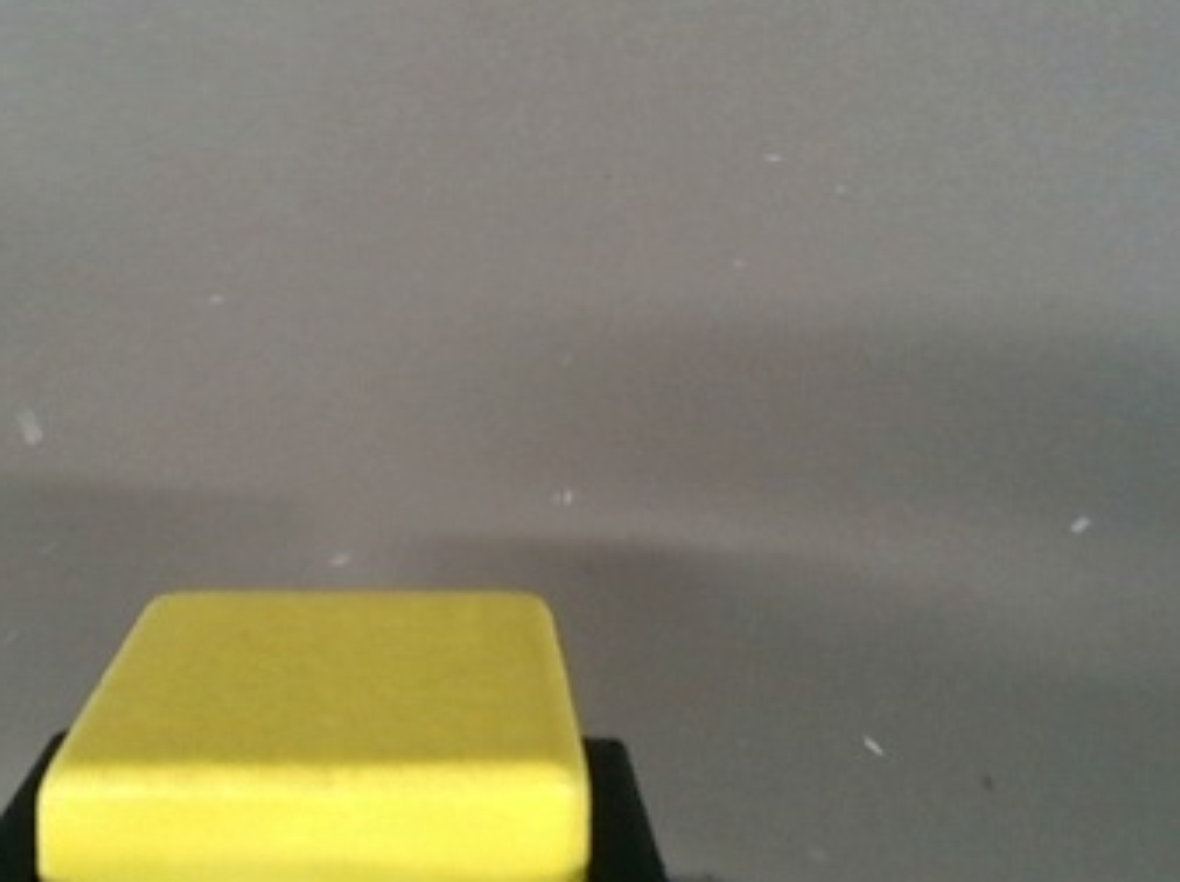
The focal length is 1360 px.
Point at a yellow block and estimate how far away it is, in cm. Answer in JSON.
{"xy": [313, 803], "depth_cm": 12.2}
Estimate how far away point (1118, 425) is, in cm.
23.6
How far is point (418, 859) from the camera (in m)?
0.12
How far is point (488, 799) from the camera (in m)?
0.12
